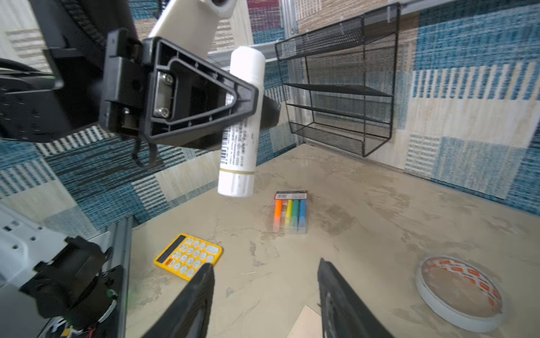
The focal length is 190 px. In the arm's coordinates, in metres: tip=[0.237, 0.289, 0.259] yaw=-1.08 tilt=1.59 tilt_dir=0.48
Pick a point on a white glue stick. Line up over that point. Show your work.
White glue stick: at (242, 125)
Spot straight below the gripper: below the picture
Error right in the picture: about -0.004 m
Error up in the picture: about 0.056 m
Picture right, in the arm's axes = (cos(yaw), sin(yaw)) = (cos(-1.08), sin(-1.08)) = (0.471, -0.882)
Picture up, in the arm's axes = (-sin(yaw), cos(yaw)) = (0.882, 0.471)
Move = error right * picture right + error up * picture up = -0.004 * (0.471, -0.882) + 0.056 * (0.882, 0.471) = (0.048, 0.030) m
Goal = tip + move = (0.237, 0.289) + (0.048, 0.030) = (0.285, 0.319) m
Distance to move = sqrt(0.048^2 + 0.030^2) = 0.057 m
Lined up already (within 0.02 m)? 0.057 >= 0.02, so no
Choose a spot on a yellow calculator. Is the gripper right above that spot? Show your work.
Yellow calculator: at (188, 255)
Spot straight below the gripper: below the picture
Error right in the picture: about -0.215 m
Error up in the picture: about 0.241 m
Picture right, in the arm's axes = (cos(yaw), sin(yaw)) = (cos(-1.08), sin(-1.08)) = (0.471, -0.882)
Picture up, in the arm's axes = (-sin(yaw), cos(yaw)) = (0.882, 0.471)
Move = error right * picture right + error up * picture up = -0.215 * (0.471, -0.882) + 0.241 * (0.882, 0.471) = (0.111, 0.303) m
Goal = tip + move = (0.237, 0.289) + (0.111, 0.303) = (0.348, 0.592) m
Distance to move = sqrt(0.111^2 + 0.303^2) = 0.323 m
Lined up (within 0.02 m)? 0.323 >= 0.02, so no
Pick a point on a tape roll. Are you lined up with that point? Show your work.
Tape roll: at (460, 292)
Spot straight below the gripper: below the picture
Error right in the picture: about 0.249 m
Error up in the picture: about 0.111 m
Picture right, in the arm's axes = (cos(yaw), sin(yaw)) = (cos(-1.08), sin(-1.08)) = (0.471, -0.882)
Picture up, in the arm's axes = (-sin(yaw), cos(yaw)) = (0.882, 0.471)
Move = error right * picture right + error up * picture up = 0.249 * (0.471, -0.882) + 0.111 * (0.882, 0.471) = (0.215, -0.167) m
Goal = tip + move = (0.237, 0.289) + (0.215, -0.167) = (0.452, 0.122) m
Distance to move = sqrt(0.215^2 + (-0.167)^2) = 0.272 m
Lined up (within 0.02 m)? 0.272 >= 0.02, so no
